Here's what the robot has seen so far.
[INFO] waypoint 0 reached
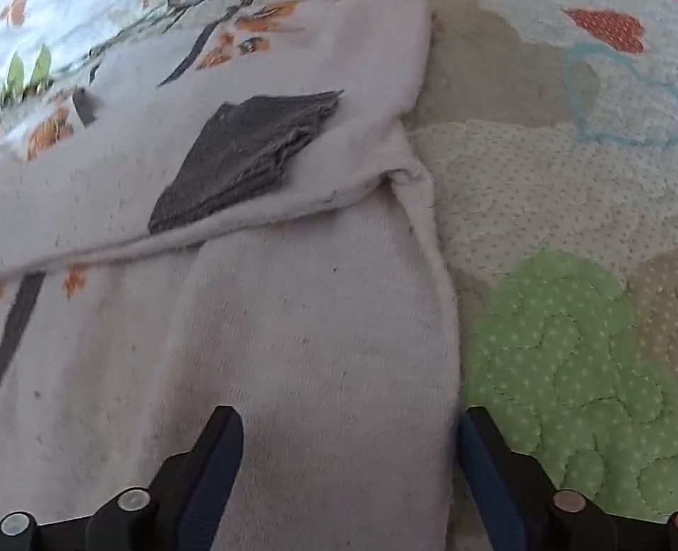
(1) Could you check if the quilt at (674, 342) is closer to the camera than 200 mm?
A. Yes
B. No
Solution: A.
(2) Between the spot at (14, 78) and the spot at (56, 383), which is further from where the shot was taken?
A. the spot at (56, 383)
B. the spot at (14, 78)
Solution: B.
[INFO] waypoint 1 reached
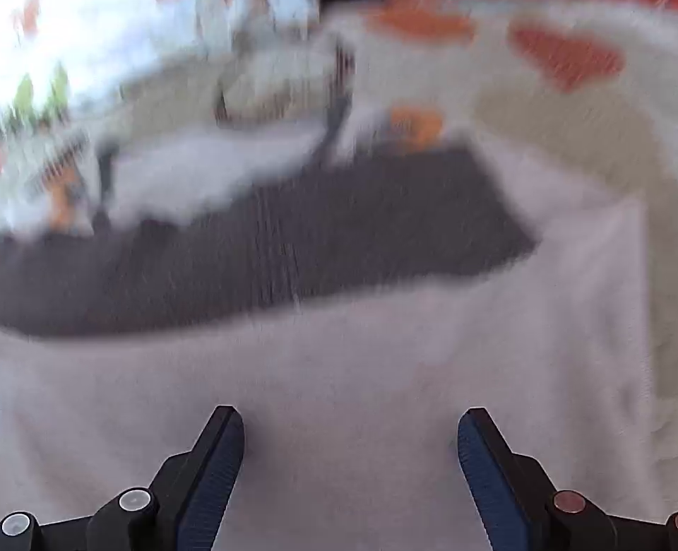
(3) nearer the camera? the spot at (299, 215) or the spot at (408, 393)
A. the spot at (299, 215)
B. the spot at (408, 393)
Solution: B.
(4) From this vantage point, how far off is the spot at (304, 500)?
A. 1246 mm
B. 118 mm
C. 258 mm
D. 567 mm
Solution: B.
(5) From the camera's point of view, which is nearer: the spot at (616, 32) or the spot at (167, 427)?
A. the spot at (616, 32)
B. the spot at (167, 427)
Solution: B.
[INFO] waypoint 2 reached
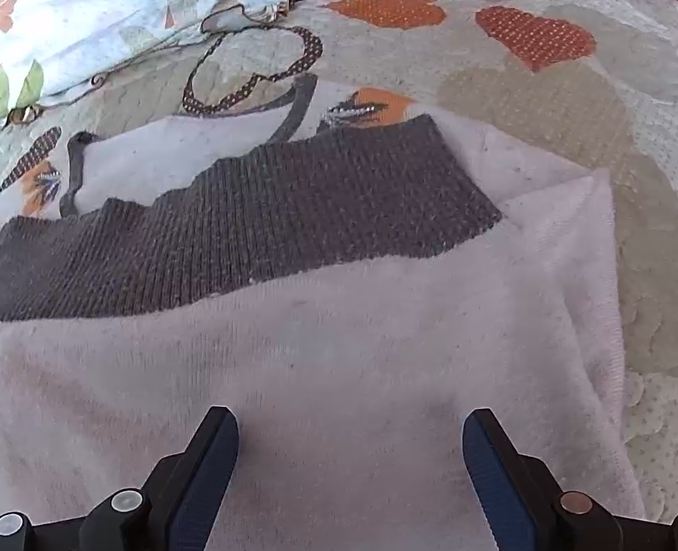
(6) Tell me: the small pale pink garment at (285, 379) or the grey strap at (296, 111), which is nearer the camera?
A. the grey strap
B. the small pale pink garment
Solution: B.
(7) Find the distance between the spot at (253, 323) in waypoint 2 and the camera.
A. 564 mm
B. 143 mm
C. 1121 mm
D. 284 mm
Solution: B.
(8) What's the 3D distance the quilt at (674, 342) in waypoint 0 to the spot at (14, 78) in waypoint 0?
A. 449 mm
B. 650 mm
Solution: B.
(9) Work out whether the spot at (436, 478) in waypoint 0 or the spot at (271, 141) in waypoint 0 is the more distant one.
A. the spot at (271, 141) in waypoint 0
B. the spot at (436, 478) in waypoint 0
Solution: A.
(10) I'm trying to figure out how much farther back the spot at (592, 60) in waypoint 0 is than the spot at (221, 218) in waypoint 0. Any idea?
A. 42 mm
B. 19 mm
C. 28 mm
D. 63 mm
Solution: A.
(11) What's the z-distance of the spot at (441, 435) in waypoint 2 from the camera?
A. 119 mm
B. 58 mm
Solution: A.
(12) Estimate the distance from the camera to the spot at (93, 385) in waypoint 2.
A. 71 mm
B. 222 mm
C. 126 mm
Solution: C.
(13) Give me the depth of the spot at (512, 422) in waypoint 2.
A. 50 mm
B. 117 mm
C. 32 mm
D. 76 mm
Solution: B.
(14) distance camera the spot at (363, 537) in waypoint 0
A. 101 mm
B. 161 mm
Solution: A.
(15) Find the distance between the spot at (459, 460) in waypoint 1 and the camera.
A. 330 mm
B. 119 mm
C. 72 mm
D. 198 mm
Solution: B.
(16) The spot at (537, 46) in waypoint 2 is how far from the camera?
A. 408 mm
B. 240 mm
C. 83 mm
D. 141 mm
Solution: B.
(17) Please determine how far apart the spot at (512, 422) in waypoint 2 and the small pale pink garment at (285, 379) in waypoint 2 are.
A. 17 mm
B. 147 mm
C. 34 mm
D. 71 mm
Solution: D.
